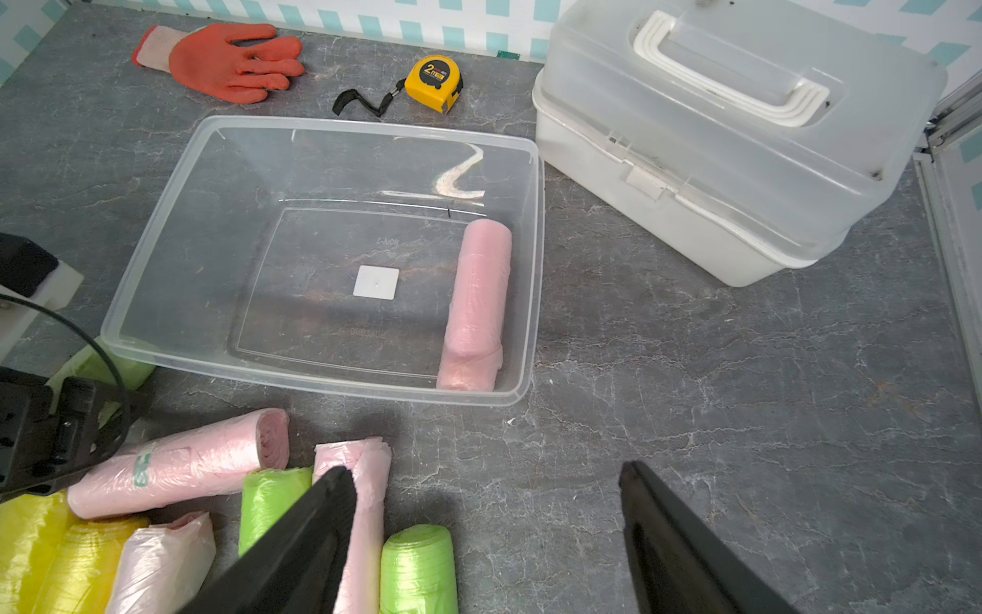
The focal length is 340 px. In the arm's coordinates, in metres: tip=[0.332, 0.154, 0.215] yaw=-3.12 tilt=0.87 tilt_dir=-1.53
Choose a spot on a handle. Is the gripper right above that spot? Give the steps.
Handle: pixel (724, 84)
Going straight down, the gripper lands at: (491, 468)
Error right in the picture ≈ 0.172 m
Error up in the picture ≈ 0.241 m
Picture right, in the arm's axes = (cos(yaw), sin(yaw)) = (cos(-3.12), sin(-3.12)) = (-1.000, -0.022)
Picture up, in the arm's axes = (-sin(yaw), cos(yaw)) = (0.022, -1.000)
Move = error right * picture right + error up * picture up = 0.172 * (-1.000, -0.022) + 0.241 * (0.022, -1.000) = (-0.167, -0.245) m
Goal = tip + move = (0.332, 0.154) + (-0.167, -0.245) = (0.165, -0.091) m
Length of the move = sqrt((-0.167)^2 + (-0.245)^2) = 0.297 m
Lined up (within 0.02 m)? 0.297 >= 0.02, so no
